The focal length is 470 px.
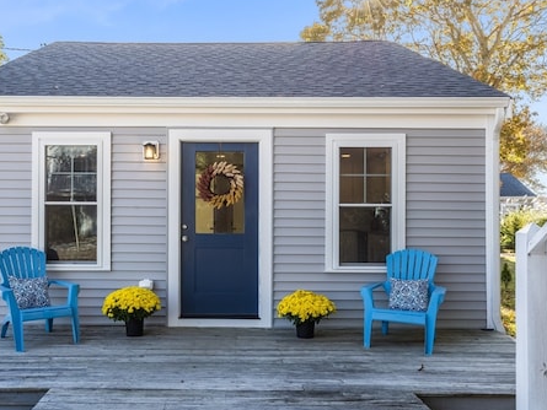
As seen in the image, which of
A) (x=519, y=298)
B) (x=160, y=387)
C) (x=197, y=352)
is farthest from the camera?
(x=197, y=352)

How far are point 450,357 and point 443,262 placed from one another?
117cm

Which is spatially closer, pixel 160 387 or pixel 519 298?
pixel 519 298

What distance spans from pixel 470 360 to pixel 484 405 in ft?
2.20

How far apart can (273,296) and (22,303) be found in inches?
88.6

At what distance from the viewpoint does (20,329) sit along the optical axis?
11.8 ft

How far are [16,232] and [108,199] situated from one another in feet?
3.10

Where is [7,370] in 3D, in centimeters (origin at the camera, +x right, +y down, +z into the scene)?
(-185, 115, 314)

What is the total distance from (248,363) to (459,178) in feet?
9.01

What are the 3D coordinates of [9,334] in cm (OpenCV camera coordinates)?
(-240, 118, 412)

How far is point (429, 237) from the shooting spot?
15.5ft

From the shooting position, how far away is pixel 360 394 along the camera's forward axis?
2.96 metres

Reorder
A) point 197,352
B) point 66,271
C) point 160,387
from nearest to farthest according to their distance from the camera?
1. point 160,387
2. point 197,352
3. point 66,271

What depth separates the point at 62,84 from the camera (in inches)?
182

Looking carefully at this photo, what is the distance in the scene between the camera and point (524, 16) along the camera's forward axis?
11.0m

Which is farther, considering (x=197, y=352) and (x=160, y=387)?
(x=197, y=352)

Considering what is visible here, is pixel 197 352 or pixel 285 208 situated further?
pixel 285 208

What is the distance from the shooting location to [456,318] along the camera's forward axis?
475cm

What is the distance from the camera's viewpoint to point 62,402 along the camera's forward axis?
2.68 metres

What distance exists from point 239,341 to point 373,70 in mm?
3317

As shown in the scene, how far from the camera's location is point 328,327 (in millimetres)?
4639

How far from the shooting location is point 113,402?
2708mm

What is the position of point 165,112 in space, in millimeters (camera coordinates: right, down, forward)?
(-1037, -888, 4469)
